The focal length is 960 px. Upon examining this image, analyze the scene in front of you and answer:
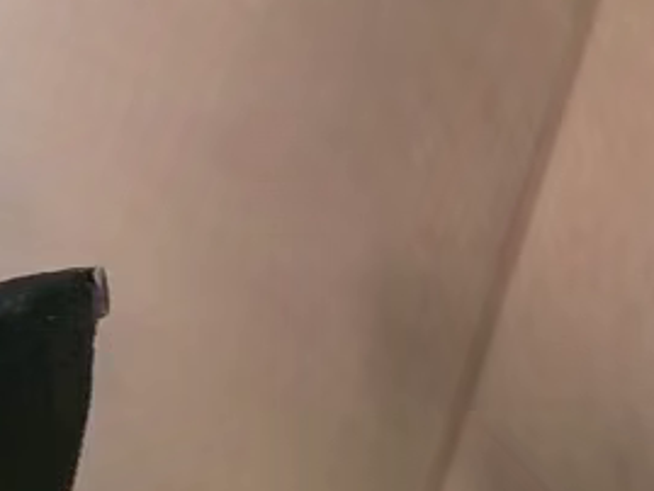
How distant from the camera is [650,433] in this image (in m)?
0.120

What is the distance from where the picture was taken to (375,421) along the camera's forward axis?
159 millimetres

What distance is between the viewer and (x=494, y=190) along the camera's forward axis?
0.524ft

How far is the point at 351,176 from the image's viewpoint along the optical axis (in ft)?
0.507

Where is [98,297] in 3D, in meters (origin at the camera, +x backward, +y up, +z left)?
(-0.102, -0.005, 0.024)

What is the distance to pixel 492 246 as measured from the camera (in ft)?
0.526

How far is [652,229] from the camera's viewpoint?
135mm

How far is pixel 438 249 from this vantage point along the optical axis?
15.8cm

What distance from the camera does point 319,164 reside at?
153mm

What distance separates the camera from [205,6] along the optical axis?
0.479ft
